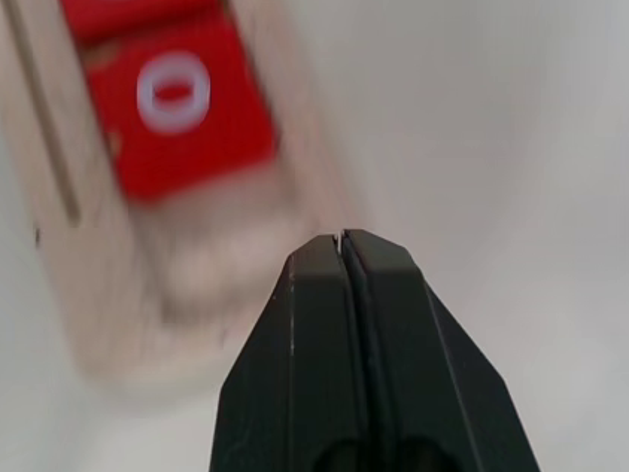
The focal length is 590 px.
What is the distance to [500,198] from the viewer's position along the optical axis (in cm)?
12.4

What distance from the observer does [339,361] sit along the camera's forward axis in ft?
0.214

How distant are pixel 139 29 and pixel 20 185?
0.129ft

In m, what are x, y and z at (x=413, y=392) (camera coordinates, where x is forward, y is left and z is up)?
(0.062, -0.010, -0.016)

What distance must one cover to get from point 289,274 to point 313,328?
0.041ft

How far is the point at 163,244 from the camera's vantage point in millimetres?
113

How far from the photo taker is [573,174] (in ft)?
0.415

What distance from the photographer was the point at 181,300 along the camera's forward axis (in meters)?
0.112

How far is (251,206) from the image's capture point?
11.6 cm

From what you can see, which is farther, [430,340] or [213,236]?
[213,236]

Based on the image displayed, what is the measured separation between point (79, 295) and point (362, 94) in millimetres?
69

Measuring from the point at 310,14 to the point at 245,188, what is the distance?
4.0 centimetres

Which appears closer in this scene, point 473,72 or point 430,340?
point 430,340

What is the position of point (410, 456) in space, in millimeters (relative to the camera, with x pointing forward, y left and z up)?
(59, -9, -22)

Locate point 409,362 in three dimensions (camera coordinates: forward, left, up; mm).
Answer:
(65, -10, -14)

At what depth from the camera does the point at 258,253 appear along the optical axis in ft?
0.375

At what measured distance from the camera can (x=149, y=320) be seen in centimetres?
11.0

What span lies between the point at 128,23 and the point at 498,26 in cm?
8.0

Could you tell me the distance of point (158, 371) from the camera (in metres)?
0.110

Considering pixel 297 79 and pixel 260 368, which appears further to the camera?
pixel 297 79
